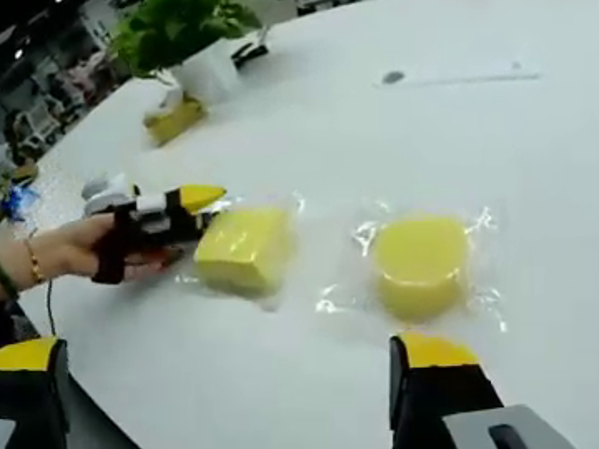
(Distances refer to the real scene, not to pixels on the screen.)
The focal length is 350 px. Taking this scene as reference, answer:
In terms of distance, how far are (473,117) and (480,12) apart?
1.365 feet

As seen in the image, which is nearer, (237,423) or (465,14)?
(237,423)

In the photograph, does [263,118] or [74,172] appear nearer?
[263,118]

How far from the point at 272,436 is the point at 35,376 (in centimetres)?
20.8

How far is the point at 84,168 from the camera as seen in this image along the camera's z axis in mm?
890

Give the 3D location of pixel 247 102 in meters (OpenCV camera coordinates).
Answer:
(-0.105, -0.256, 0.701)

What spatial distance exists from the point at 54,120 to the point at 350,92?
519.9 centimetres

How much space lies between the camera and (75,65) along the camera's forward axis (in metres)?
4.225

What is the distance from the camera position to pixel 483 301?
0.244 meters

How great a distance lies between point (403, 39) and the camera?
2.054 ft

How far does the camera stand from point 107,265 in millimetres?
343

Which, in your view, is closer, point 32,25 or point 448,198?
point 448,198

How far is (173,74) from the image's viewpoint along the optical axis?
0.717m

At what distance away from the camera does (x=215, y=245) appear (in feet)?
1.155

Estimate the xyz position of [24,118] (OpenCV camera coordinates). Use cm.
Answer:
(-392.1, -148.3, 376.6)

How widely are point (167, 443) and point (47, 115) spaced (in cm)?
541.9

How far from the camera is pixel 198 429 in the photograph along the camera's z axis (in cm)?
25.2
